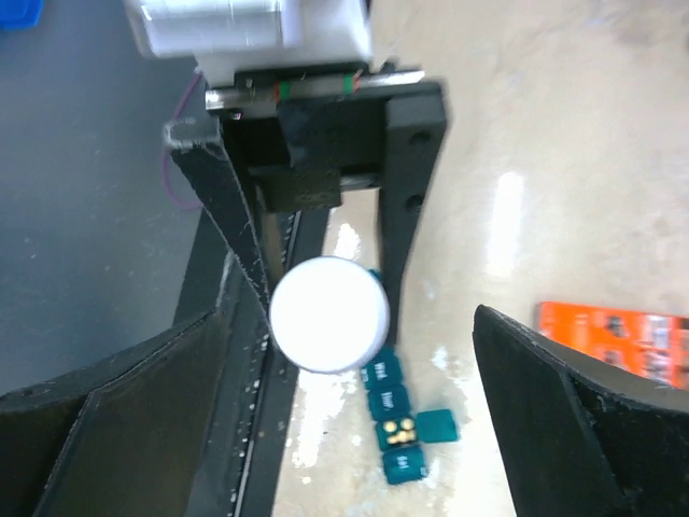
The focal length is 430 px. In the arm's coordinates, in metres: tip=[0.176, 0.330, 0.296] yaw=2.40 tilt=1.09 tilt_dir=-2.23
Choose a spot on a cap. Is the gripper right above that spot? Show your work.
Cap: pixel (328, 315)
Spot straight below the gripper: (351, 317)
Gap right in the image ≈ -0.008 m
Gap up in the image ≈ 0.000 m
Image right, in the arm's axes = (cos(yaw), sin(yaw)) = (cos(2.40), sin(2.40)) = (-0.737, 0.675)
Image up, in the arm's axes = (-sin(yaw), cos(yaw)) = (-0.675, -0.737)
Move = gap right × image right + gap up × image up = -0.008 × (-0.737, 0.675) + 0.000 × (-0.675, -0.737) = (0.006, -0.005) m
New position = tip + move = (0.176, 0.330) + (0.006, -0.005) = (0.182, 0.325) m
Length of the move = √(0.006² + (-0.005)²) = 0.008 m
Lined up (within 0.02 m)? 0.008 < 0.02, so yes
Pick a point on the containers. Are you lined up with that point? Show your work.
Containers: pixel (393, 415)
Spot straight below the gripper: (351, 317)
Gap right in the image ≈ -0.004 m
Gap up in the image ≈ -0.068 m
Image right, in the arm's axes = (cos(yaw), sin(yaw)) = (cos(2.40), sin(2.40)) = (-0.737, 0.675)
Image up, in the arm's axes = (-sin(yaw), cos(yaw)) = (-0.675, -0.737)
Move = gap right × image right + gap up × image up = -0.004 × (-0.737, 0.675) + (-0.068) × (-0.675, -0.737) = (0.049, 0.047) m
New position = tip + move = (0.176, 0.330) + (0.049, 0.047) = (0.225, 0.377) m
Length of the move = √(0.049² + 0.047²) = 0.068 m
Lined up (within 0.02 m)? 0.068 ≥ 0.02, so no
